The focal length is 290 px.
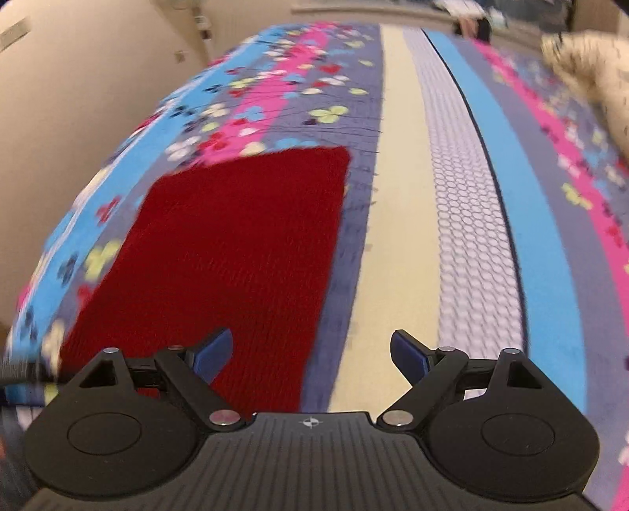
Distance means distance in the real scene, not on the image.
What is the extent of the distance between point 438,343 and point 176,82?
2.141m

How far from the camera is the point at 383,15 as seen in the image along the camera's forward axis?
1.320m

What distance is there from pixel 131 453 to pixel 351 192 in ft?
1.303

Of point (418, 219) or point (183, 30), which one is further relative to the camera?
point (183, 30)

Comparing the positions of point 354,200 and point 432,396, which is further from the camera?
point 354,200

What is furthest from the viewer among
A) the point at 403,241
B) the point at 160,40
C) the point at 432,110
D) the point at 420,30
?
the point at 160,40

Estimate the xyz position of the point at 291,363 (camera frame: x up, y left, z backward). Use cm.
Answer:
(-8.3, 1.7, -23.6)

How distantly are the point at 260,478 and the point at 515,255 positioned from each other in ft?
1.311

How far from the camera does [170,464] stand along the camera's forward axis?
4.0 cm

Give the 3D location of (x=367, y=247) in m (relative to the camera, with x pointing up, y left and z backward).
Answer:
(0.018, -0.066, -0.344)

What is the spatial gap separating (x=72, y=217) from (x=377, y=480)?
2.093 ft

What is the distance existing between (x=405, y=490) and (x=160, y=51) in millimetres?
2144

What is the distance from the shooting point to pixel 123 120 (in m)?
1.269

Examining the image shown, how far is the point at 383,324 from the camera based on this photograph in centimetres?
29.0

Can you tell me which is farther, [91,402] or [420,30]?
[420,30]

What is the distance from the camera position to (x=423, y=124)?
50.2 cm

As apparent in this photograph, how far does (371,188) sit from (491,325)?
24.3 cm

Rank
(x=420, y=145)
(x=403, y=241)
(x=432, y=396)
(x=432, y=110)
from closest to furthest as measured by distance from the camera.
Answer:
(x=432, y=396) < (x=403, y=241) < (x=420, y=145) < (x=432, y=110)

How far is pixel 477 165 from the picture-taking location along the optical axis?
0.427 metres

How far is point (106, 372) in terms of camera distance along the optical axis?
0.073 metres

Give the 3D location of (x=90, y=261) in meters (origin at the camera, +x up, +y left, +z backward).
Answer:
(0.003, 0.349, -0.369)

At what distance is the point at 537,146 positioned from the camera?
471 millimetres

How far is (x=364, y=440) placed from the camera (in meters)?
0.051
